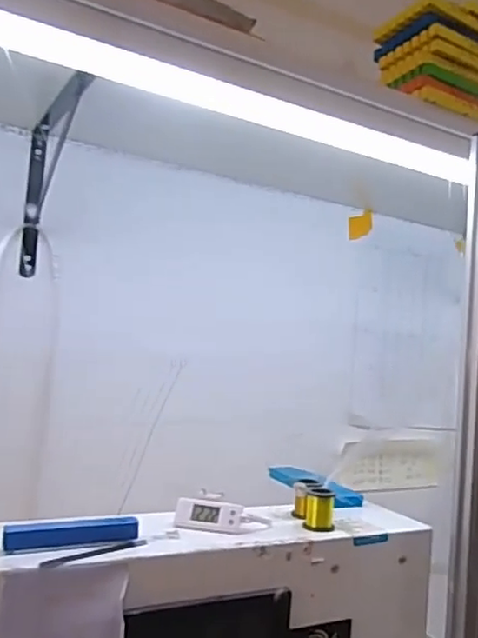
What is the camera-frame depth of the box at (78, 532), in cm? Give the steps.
Opposite edges: (0, 540), (139, 527)
True span across the view ≈ 9.4 cm
Span in the image = sqrt((139 - 0)^2 + (540 - 527)^2) = 140 px
Focal length ≈ 610 px
Depth = focal length * true span / span in the image = 610 * 9.4 / 140 = 41.0 cm
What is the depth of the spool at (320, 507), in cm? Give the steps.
Opposite edges: (318, 488), (318, 531)
True span across the view ≈ 3.7 cm
Span in the image = 531 - 488 = 43 px
Depth = focal length * true span / span in the image = 610 * 3.7 / 43 = 52.5 cm
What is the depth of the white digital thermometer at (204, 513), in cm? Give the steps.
Opposite edges: (175, 508), (242, 516)
True span across the view ≈ 5.3 cm
Span in the image = sqrt((242 - 175)^2 + (516 - 508)^2) = 67 px
Depth = focal length * true span / span in the image = 610 * 5.3 / 67 = 48.3 cm
